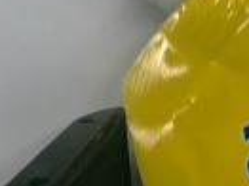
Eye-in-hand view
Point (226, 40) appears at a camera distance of 0.104 meters.
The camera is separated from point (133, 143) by 0.097 meters.
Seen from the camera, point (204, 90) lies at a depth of 0.101 meters.
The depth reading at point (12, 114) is 0.121 meters.
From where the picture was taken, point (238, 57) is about 0.103 meters away.
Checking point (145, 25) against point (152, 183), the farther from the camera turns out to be point (145, 25).
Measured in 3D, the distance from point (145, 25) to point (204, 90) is 0.035 meters.
